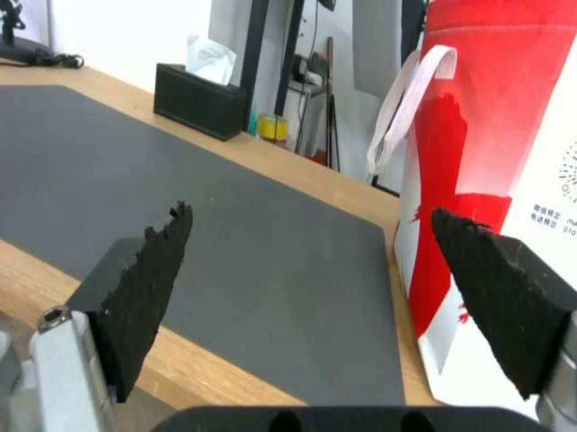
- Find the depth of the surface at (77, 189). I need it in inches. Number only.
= 15.8
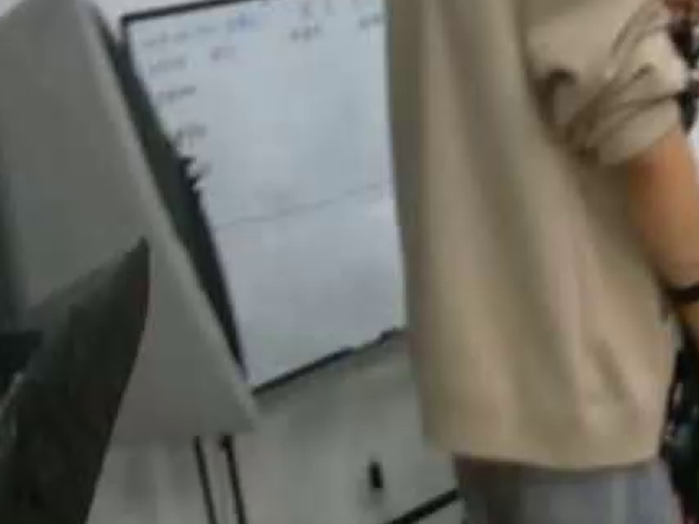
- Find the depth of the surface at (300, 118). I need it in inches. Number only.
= 105.0
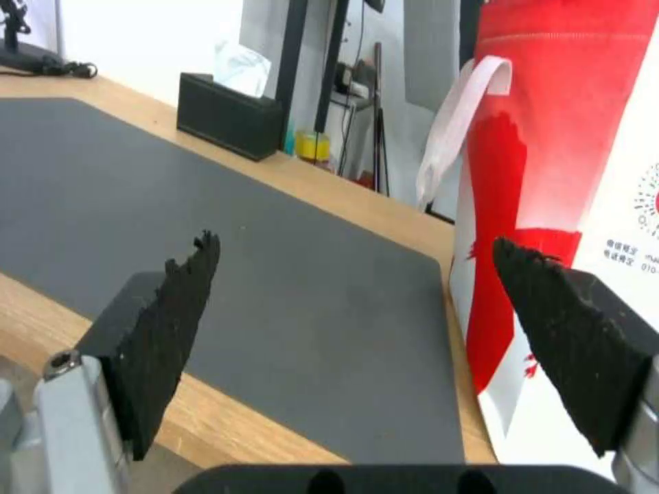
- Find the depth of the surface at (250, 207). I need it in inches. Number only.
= 21.5
